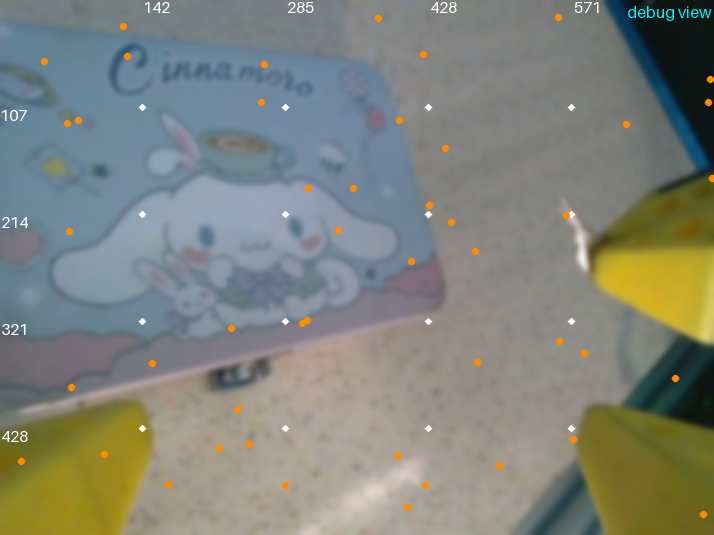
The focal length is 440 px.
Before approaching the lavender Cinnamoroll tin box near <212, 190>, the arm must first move 57 mm to the left and 25 mm up.
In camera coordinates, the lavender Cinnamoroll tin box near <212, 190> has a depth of 162 mm.
